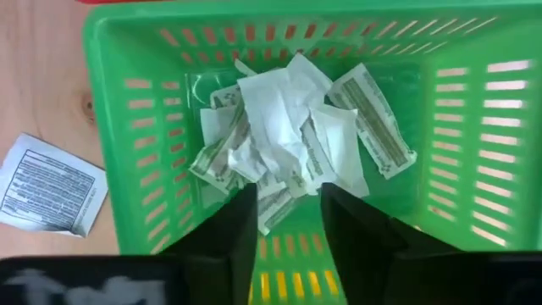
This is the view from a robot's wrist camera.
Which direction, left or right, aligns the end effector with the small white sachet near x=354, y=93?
right

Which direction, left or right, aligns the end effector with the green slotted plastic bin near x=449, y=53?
right

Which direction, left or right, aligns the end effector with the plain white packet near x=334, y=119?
right

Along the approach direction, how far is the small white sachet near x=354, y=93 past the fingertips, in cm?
4.1 cm

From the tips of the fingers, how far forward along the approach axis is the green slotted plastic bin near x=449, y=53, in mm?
39 mm

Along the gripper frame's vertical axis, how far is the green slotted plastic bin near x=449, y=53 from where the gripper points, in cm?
5.4 cm up

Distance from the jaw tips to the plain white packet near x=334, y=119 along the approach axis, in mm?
32 mm

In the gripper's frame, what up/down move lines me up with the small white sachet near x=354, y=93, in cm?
3.5 cm up

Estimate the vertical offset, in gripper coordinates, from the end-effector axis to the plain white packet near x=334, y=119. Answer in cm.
2.4 cm up

